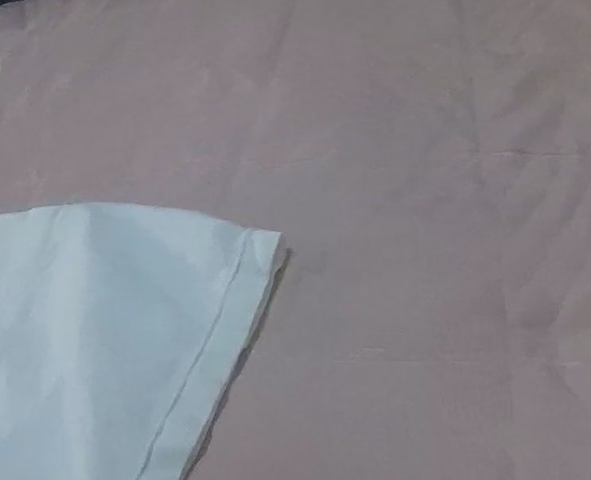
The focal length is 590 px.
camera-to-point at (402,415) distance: 9 inches
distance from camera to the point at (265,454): 8 inches
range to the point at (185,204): 13 inches
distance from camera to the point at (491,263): 10 inches
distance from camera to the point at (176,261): 10 inches
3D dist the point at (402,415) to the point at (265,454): 2 inches
